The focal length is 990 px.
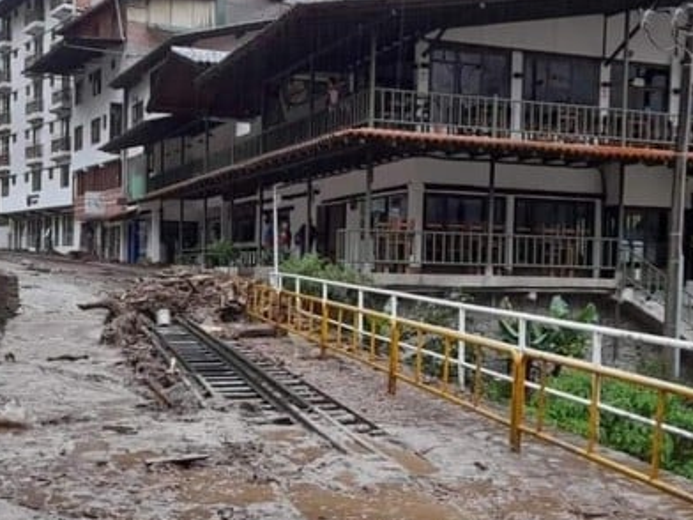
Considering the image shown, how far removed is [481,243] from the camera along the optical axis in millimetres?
21691

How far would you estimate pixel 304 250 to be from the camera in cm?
2828

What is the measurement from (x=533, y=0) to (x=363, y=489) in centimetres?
1627

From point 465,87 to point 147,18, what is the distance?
3032 cm

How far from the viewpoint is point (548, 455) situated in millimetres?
7722

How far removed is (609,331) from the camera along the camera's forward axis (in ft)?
26.5

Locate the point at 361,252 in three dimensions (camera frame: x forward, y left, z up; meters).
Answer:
(21.93, -0.34, 0.18)

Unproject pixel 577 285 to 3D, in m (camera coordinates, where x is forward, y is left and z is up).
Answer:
(21.74, -5.14, -0.57)

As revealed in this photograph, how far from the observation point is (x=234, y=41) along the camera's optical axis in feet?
127

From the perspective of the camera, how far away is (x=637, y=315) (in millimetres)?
22532

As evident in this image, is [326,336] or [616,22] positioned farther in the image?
[616,22]

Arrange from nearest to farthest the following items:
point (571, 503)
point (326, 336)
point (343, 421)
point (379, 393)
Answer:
point (571, 503) < point (343, 421) < point (379, 393) < point (326, 336)

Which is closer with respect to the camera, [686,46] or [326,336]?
[326,336]

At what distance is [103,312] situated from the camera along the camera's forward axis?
2075 centimetres

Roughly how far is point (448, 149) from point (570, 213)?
4931 mm

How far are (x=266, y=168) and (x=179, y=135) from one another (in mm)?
15460

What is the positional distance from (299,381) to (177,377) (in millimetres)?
1558

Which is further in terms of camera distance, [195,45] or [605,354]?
[195,45]

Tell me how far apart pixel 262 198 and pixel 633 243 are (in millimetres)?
11117

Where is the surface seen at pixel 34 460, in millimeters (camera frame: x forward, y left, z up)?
(7427, 2266, -1462)

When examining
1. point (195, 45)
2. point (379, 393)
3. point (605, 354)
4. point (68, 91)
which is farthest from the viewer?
point (68, 91)

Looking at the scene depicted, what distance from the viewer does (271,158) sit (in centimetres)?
2381

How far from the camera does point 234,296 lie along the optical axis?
1982 centimetres
